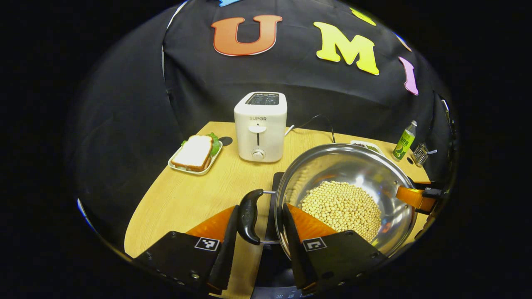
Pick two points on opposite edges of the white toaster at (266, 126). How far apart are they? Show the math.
Actual size: about 12.5 cm
Endpoints: (235, 126), (285, 126)
Size in the image = 285 - 235 = 50 px
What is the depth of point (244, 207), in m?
0.14
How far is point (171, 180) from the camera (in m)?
0.34
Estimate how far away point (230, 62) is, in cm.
43.5
